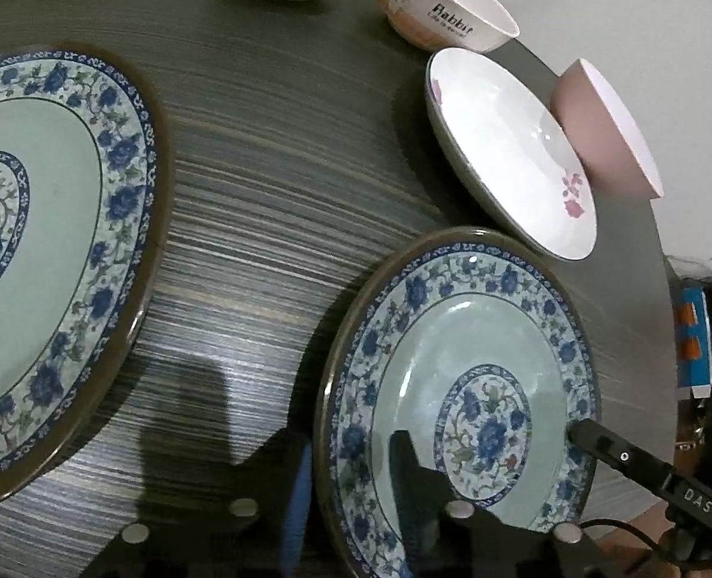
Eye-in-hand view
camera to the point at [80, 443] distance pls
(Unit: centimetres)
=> approximately 8.2 centimetres
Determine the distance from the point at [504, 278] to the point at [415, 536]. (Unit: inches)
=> approximately 5.1 inches
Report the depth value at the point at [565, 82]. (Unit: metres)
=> approximately 0.225 metres
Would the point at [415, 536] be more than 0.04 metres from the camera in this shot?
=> yes
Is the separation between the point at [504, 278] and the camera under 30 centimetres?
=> yes
